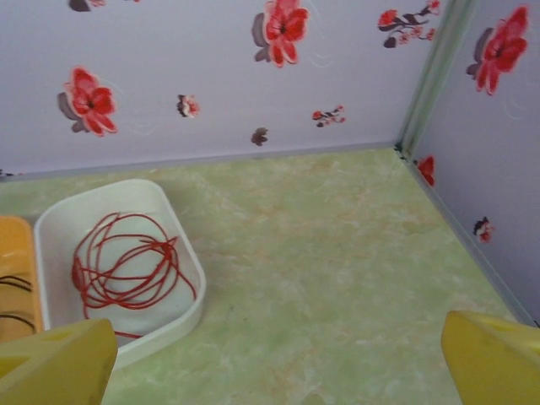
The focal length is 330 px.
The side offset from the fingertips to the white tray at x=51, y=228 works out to 0.294 metres to the left.
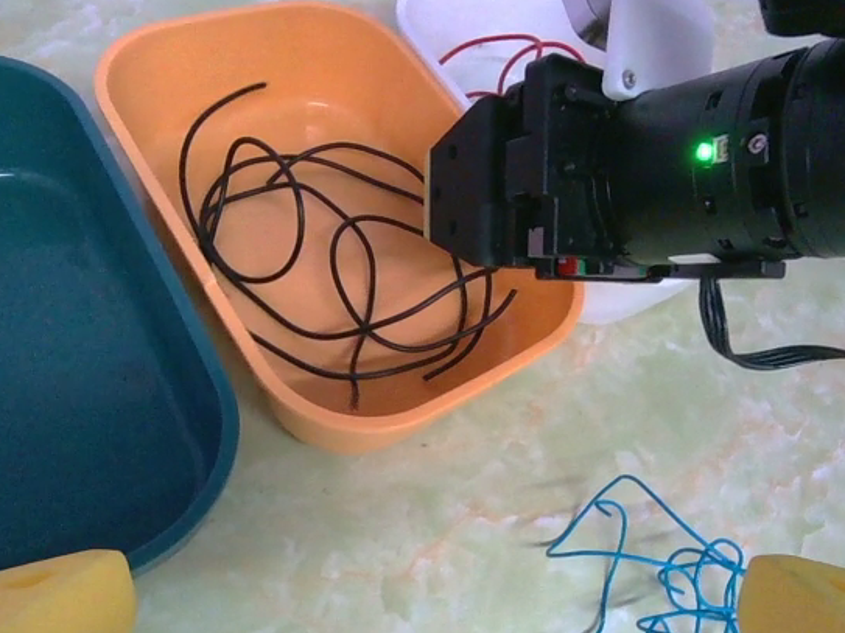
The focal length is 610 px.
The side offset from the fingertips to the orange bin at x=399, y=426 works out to 0.015 metres to the left.
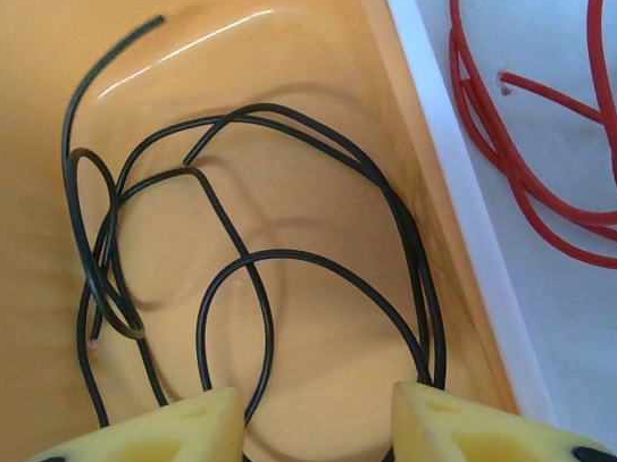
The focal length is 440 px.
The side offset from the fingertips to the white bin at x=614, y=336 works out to 0.089 metres to the right.
